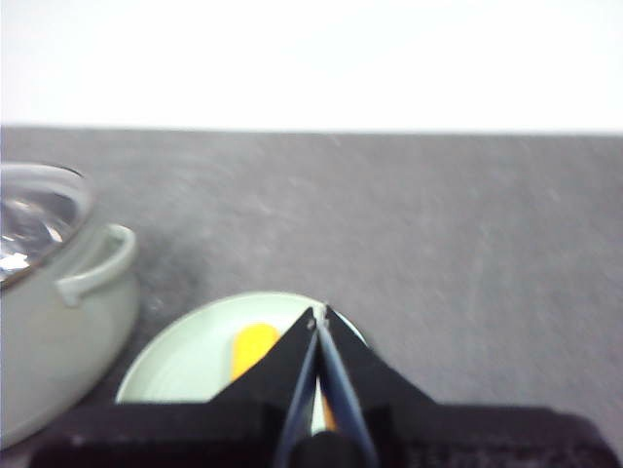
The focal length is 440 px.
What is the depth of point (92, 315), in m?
0.340
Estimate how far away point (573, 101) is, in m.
0.705
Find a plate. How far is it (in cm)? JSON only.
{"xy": [176, 360], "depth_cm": 38.7}
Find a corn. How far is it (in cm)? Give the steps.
Position in the image: (256, 346)
Endpoints: (230, 364), (270, 324)
Apparent size = sqrt((270 - 230)**2 + (364 - 324)**2) = 57 px
Real size ~ 4.6 cm
Depth = focal length * real size / apparent size = 440 * 4.6 / 57 = 35.5 cm
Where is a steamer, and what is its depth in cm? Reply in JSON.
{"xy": [50, 322], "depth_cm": 30.8}
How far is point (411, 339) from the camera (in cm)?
39.8
